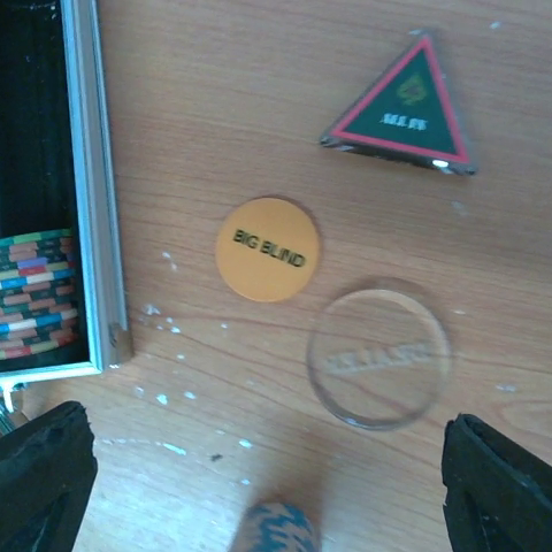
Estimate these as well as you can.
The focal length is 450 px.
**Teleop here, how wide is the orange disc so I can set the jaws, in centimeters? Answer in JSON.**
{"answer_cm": 4.8}

